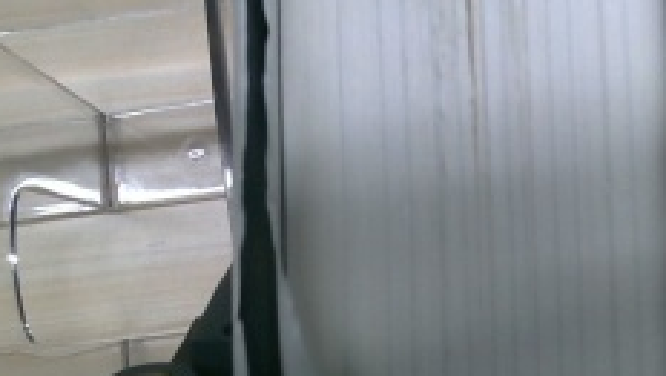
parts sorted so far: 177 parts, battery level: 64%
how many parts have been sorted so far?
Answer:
177 parts have been sorted so far.
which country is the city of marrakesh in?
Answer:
morocco
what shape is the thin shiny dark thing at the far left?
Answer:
it's curved over at the top, a bit like a hook.
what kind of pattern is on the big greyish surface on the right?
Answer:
thin vertical lines
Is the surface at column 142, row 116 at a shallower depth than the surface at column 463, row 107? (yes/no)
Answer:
No.
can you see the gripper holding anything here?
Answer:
no, i can't clearly see the gripper holding anything.
